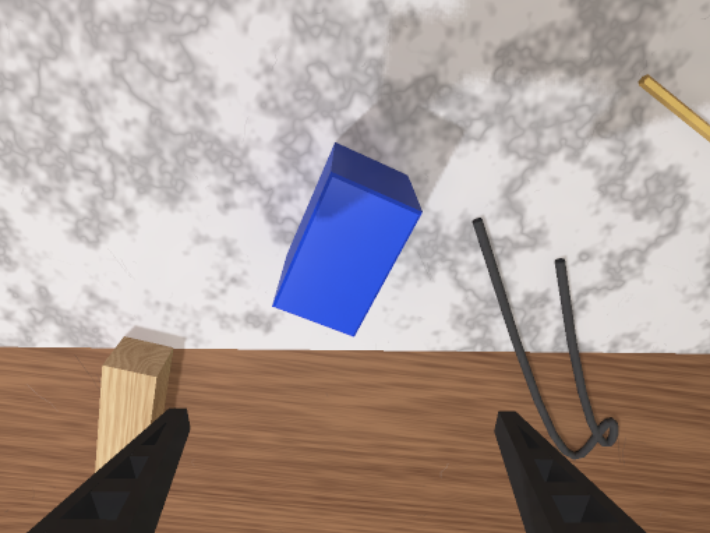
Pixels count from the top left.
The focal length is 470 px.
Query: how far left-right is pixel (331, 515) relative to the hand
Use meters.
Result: Left by 0.013 m
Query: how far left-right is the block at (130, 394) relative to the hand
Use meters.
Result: Left by 0.125 m
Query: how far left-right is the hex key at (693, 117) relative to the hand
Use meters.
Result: Right by 0.168 m
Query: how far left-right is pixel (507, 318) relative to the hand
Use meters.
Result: Right by 0.095 m
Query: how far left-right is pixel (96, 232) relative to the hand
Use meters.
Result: Left by 0.136 m
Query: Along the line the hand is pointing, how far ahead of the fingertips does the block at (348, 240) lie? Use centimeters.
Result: 8.2 cm
